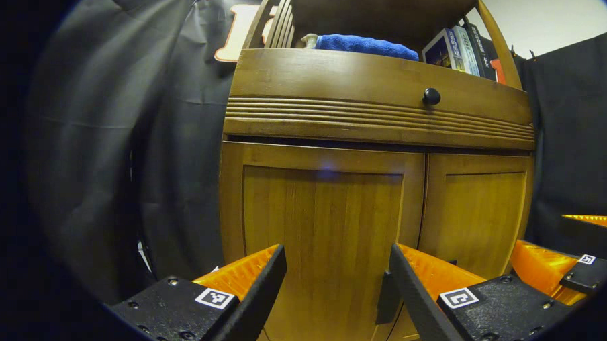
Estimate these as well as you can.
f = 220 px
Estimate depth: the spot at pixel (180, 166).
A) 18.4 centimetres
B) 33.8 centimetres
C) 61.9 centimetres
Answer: C)
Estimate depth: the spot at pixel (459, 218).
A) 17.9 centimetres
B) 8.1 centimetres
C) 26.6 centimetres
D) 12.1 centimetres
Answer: C)
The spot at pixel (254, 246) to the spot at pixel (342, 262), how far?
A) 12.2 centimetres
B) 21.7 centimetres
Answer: A)
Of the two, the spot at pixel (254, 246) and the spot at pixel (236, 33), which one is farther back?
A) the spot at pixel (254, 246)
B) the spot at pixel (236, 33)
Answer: B)
